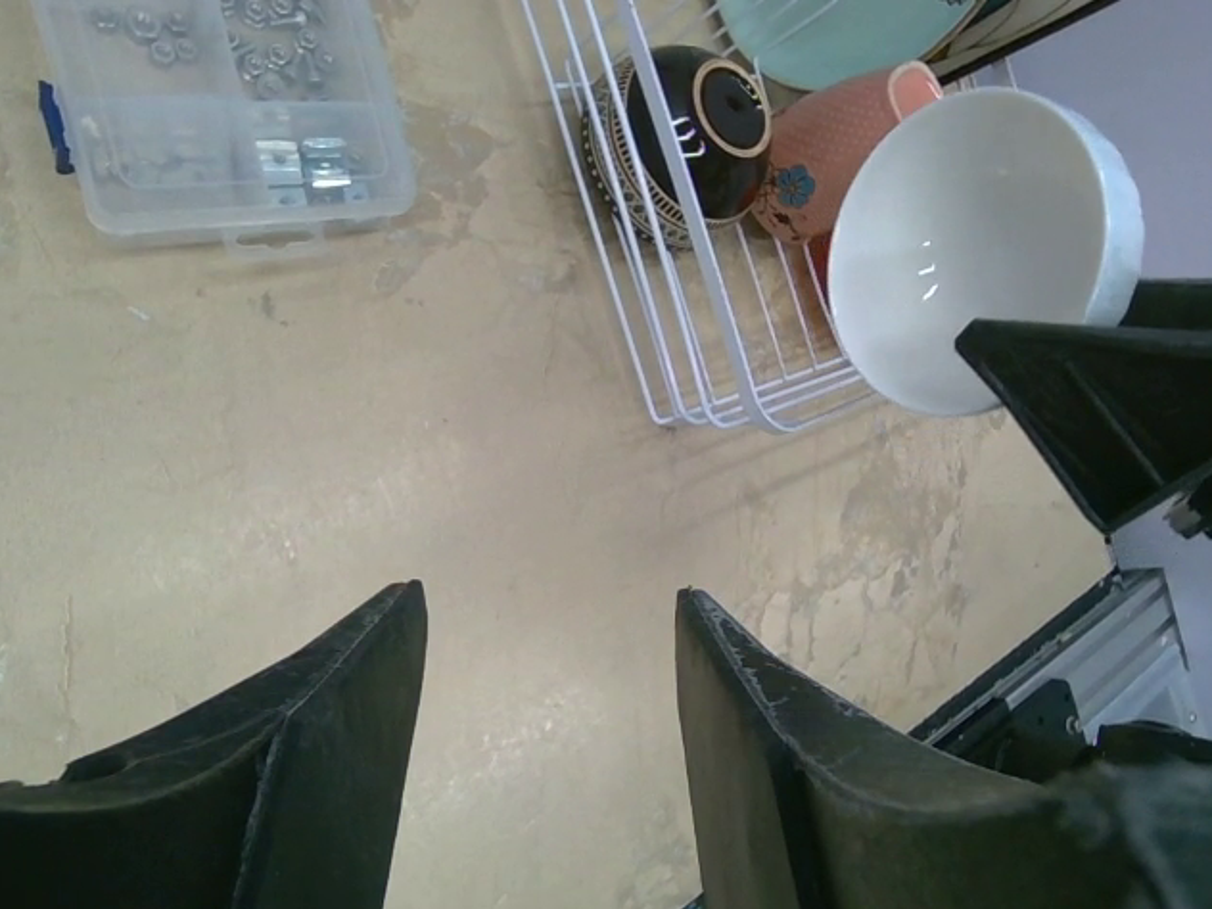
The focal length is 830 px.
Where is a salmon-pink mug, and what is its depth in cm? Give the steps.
Pixel: (831, 129)
Endpoints: (761, 224), (889, 69)
Size in pixels = sqrt((889 - 761)**2 + (224 - 69)**2) = 201 px
Physical size ~ 11.0 cm
Distance = focal length * physical size / size in pixels = 830 * 11.0 / 201 = 45.4 cm
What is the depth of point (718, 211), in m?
0.44
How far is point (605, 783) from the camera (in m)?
0.44
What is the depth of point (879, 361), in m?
0.34
